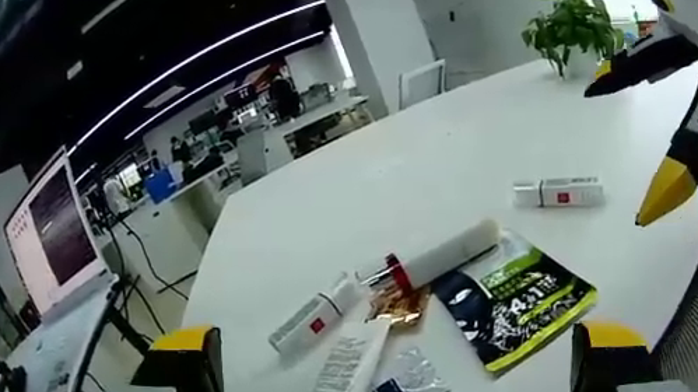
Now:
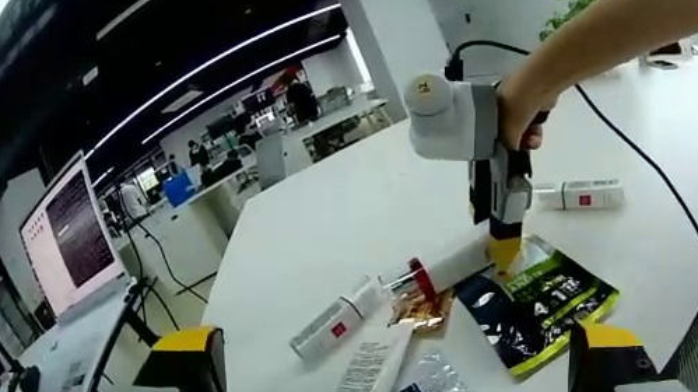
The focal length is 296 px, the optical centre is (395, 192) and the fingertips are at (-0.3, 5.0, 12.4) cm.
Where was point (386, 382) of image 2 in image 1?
[364, 378]
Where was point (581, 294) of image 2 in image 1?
[558, 291]
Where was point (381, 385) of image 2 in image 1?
[359, 381]
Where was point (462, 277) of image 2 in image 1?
[439, 274]
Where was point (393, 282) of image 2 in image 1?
[370, 278]
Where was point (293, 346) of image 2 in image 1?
[272, 342]
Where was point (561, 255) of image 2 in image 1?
[538, 252]
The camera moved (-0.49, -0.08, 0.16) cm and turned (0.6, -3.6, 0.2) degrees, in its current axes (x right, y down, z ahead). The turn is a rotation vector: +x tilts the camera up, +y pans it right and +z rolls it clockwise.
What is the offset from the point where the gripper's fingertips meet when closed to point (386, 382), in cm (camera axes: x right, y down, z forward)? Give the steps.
Same point in image 1: (364, 378)
Lens distortion: too large to triangulate
Depth ≈ 20.7 cm
Right of the camera ≈ -0.7 cm
Down from the camera ≈ 15.6 cm
Offset = (right, down, depth) - fingertips = (-0.7, 15.6, 20.7) - (-0.3, 5.0, 12.4) = (-0.4, 10.6, 8.3) cm
Would closing now pinch that exact spot? no
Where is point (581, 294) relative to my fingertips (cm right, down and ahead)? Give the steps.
Same point in image 1: (558, 291)
Lens distortion: too large to triangulate
Depth ≈ 21.5 cm
Right of the camera ≈ 16.6 cm
Down from the camera ≈ 9.1 cm
Offset = (right, down, depth) - fingertips = (16.6, 9.1, 21.5) - (-0.3, 5.0, 12.4) = (16.9, 4.1, 9.1) cm
Would closing now pinch that exact spot? no
